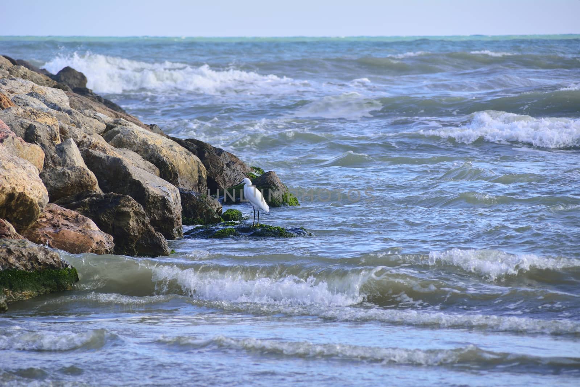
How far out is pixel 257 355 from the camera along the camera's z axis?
739 cm

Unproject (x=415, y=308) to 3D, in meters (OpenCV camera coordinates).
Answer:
(1.05, 0.96, 9.55)

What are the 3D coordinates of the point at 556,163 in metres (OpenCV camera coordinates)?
(4.82, -0.55, 20.61)

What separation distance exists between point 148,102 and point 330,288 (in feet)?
97.8

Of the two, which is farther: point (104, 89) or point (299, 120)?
point (104, 89)

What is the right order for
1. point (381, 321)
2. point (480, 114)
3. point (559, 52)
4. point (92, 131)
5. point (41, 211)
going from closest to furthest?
1. point (381, 321)
2. point (41, 211)
3. point (92, 131)
4. point (480, 114)
5. point (559, 52)

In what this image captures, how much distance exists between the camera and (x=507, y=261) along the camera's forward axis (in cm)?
1096

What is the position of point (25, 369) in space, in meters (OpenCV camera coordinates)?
(-1.60, 1.06, 6.89)

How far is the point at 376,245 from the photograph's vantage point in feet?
40.6

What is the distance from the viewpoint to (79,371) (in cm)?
691

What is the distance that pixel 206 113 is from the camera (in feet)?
111

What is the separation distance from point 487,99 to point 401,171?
534 inches

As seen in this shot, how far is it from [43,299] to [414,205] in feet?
25.4

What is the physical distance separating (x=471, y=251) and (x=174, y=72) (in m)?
42.1

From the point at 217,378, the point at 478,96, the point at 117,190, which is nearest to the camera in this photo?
the point at 217,378

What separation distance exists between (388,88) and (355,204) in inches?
995

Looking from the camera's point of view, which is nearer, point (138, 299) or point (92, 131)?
point (138, 299)

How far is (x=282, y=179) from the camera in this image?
1997 centimetres

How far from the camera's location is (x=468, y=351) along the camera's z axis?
289 inches

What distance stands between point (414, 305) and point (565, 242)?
9.79 ft

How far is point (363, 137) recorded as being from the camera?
87.0 ft

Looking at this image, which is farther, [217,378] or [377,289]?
[377,289]

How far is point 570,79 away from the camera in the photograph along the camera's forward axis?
4250cm
